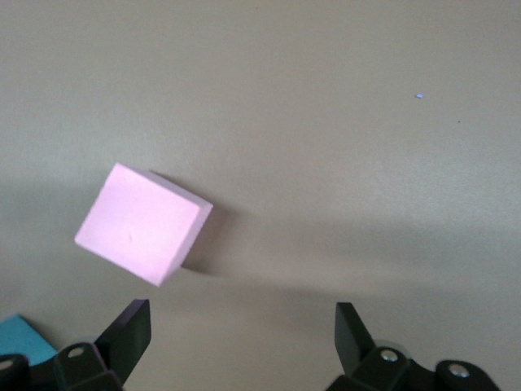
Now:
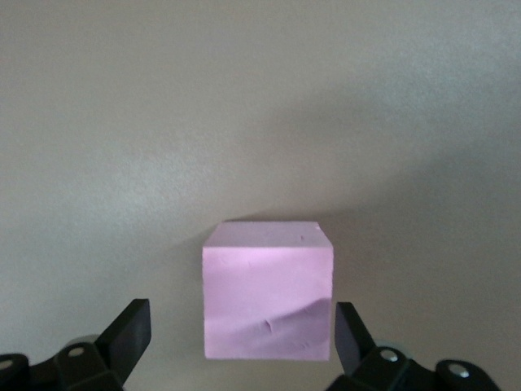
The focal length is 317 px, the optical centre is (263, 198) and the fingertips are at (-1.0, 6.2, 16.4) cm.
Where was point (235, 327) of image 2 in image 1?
[107, 228]
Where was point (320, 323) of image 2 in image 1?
[165, 255]
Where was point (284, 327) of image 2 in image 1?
[140, 245]
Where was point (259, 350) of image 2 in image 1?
[114, 253]
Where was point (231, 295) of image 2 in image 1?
[117, 205]
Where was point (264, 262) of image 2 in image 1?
[152, 194]
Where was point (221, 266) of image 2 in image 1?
[121, 182]
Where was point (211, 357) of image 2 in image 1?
[77, 242]
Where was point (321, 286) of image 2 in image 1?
[179, 229]
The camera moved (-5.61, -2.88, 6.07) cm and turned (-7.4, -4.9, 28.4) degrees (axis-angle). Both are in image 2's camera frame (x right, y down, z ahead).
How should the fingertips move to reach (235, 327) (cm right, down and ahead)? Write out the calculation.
In image 1: (107, 228)
Lens distortion: small
Corrected for the turn = (107, 228) rotated by (7.4, 4.9, -28.4) degrees = (162, 249)
Parallax in y = 249 - 327 = -78 px
Pixels from centre = 249 - 198 = 51 px
Depth = (focal length × move down - pixels from centre × move ahead) / parallax = (317 × (-2.88) - 51 × 6.07) / (-78) = (-912.96 - 309.57) / (-78) = -1222.53 / (-78) = 15.7 cm
Right of the camera = (x - centre x) × depth / focal length = (235 - 263) × 15.7 / 317 = -1.4 cm
Down from the camera = (y - centre y) × depth / focal length = (327 - 198) × 15.7 / 317 = 6.4 cm
Offset = (right, down, depth) - fingertips = (-1.4, 6.4, 15.7) - (-1.0, 6.2, 16.4) = (-0.4, 0.2, -0.7) cm
Between the fingers? yes
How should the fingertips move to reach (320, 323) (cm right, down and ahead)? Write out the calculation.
In image 1: (165, 255)
Lens distortion: small
Corrected for the turn = (165, 255) rotated by (7.4, 4.9, -28.4) degrees = (222, 246)
Parallax in x = 222 - 320 = -98 px
Pixels from centre = 222 - 263 = -41 px
Depth = (focal length × move right - pixels from centre × move ahead) / parallax = (317 × (-5.61) - (-41) × 6.07) / (-98) = (-1778.37 - (-248.87)) / (-98) = -1529.5 / (-98) = 15.6 cm
Right of the camera = (x - centre x) × depth / focal length = (320 - 263) × 15.6 / 317 = 2.8 cm
Down from the camera = (y - centre y) × depth / focal length = (323 - 198) × 15.6 / 317 = 6.2 cm
Offset = (right, down, depth) - fingertips = (2.8, 6.2, 15.6) - (-1.0, 6.2, 16.4) = (3.8, 0.0, -0.8) cm
Between the fingers? maybe
